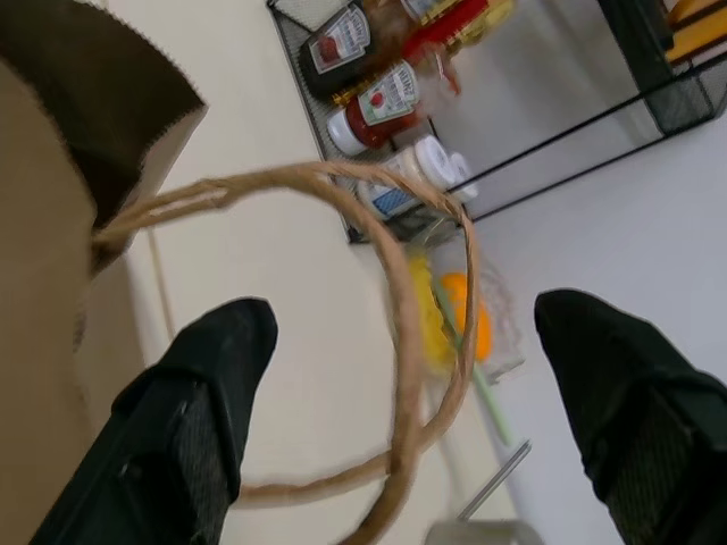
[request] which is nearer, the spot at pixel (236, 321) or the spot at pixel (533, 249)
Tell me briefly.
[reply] The spot at pixel (236, 321) is closer to the camera.
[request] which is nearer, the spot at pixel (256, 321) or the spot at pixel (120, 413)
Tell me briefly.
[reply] The spot at pixel (120, 413) is closer to the camera.
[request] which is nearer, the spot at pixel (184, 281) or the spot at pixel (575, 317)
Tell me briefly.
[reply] The spot at pixel (575, 317) is closer to the camera.
